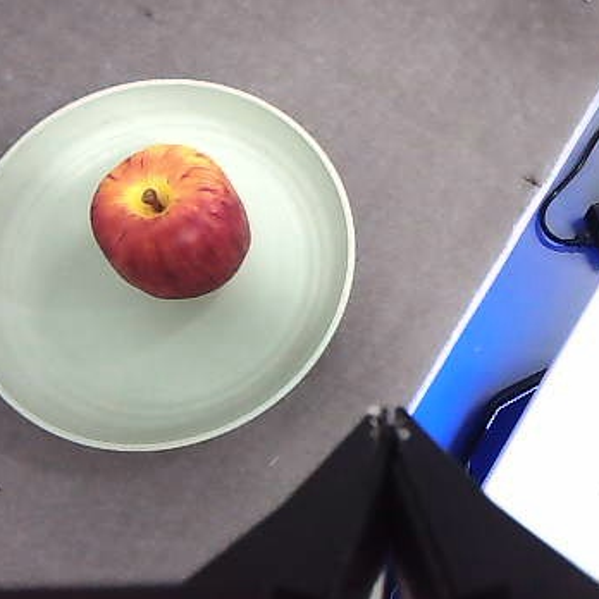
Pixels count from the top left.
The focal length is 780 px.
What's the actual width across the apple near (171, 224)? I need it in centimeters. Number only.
6.6
